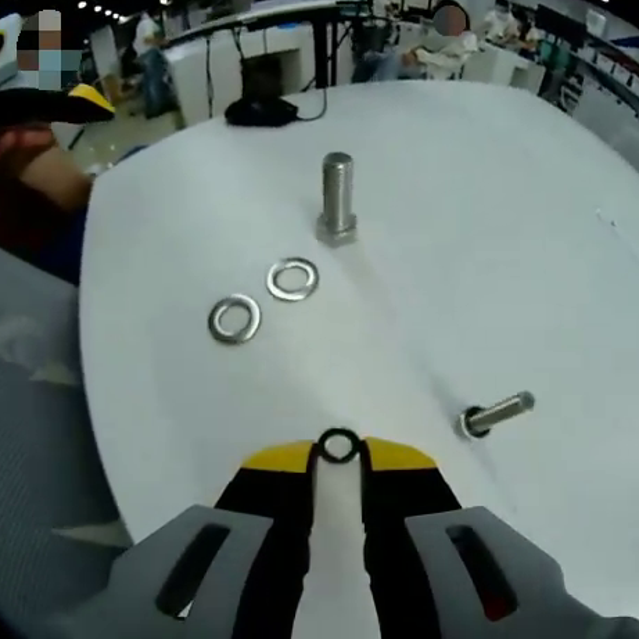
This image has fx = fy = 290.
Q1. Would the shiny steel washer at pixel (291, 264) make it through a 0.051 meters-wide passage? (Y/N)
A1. Y

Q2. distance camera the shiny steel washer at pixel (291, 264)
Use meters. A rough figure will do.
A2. 0.21

